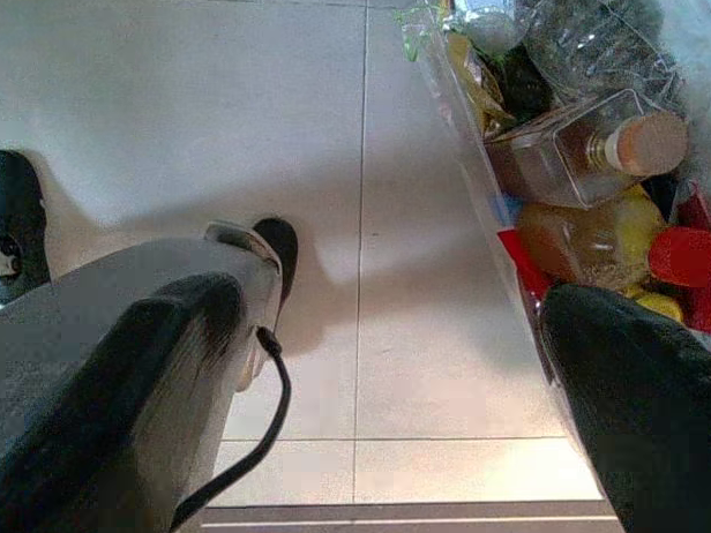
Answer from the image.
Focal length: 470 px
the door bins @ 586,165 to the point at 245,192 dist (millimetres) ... 430
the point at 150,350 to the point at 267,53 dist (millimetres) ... 597
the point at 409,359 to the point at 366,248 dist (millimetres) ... 179
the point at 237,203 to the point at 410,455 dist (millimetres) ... 462
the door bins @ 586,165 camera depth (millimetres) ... 311
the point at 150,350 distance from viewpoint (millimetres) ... 66
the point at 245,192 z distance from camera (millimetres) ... 617
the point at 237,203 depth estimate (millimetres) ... 619
